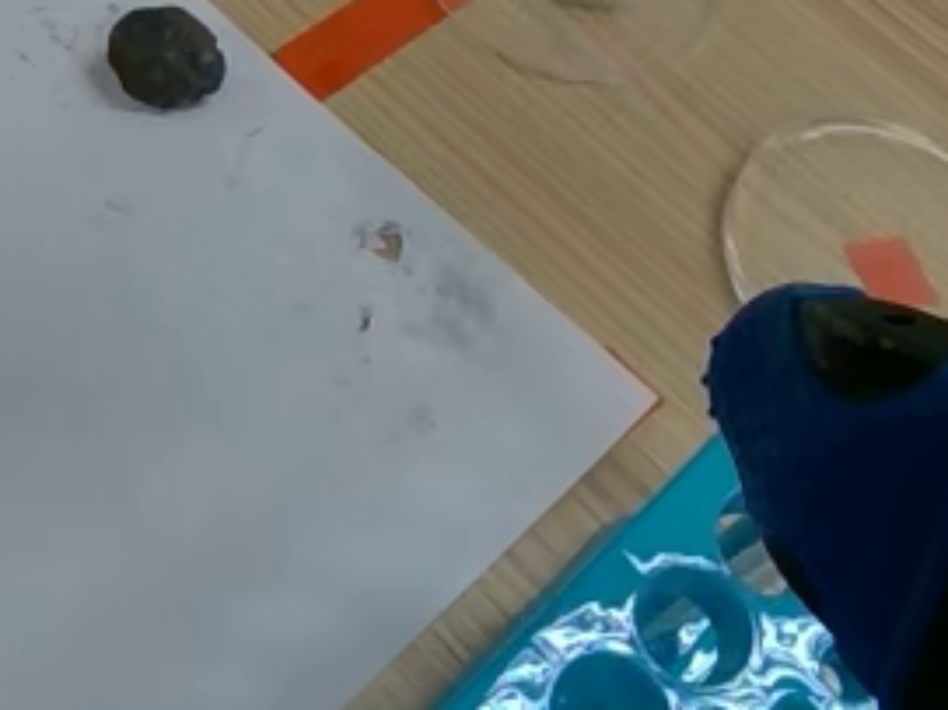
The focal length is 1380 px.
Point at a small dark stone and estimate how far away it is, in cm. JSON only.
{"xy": [169, 61], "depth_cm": 34.4}
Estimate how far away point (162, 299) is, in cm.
32.6
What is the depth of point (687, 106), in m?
0.383
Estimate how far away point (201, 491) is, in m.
0.304
